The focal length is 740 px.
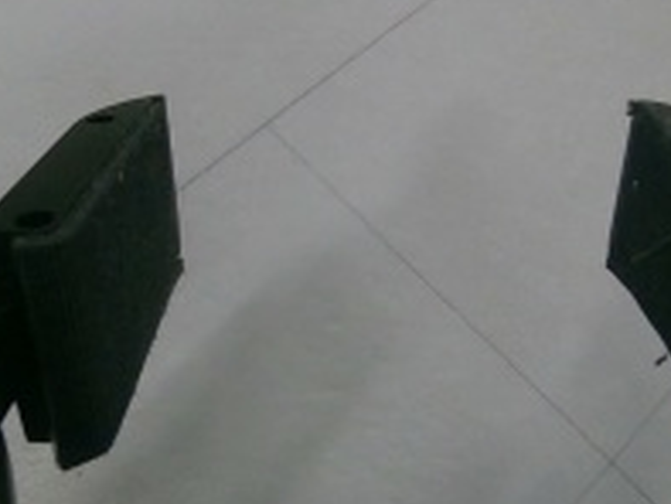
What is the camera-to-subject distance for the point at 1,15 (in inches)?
6.41

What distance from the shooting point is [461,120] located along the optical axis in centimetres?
15.6

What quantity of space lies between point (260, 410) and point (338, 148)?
0.181ft

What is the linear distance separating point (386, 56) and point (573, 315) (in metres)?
0.068

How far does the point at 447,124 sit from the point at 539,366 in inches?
2.10

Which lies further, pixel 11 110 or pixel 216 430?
pixel 11 110

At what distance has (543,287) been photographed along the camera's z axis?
0.142 metres

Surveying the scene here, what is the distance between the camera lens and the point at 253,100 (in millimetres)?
156

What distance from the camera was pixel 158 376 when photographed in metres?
0.134

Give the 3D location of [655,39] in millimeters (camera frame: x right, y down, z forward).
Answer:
(72, -48, 163)

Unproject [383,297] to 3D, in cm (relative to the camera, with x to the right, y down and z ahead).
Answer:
(0.9, 0.9, 14.1)

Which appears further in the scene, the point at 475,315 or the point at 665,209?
the point at 475,315

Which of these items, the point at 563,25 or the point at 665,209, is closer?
the point at 665,209

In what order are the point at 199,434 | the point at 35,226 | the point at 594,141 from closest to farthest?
the point at 35,226, the point at 199,434, the point at 594,141

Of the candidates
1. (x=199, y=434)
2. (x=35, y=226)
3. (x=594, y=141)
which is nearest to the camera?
(x=35, y=226)

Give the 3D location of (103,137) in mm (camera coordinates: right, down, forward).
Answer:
(-30, -15, 96)

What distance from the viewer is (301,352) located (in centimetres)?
13.7

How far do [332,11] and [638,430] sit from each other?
108 millimetres

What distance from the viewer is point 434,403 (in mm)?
134

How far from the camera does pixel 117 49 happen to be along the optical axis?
160mm

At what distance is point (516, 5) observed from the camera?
166 mm

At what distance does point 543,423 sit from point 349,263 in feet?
0.151
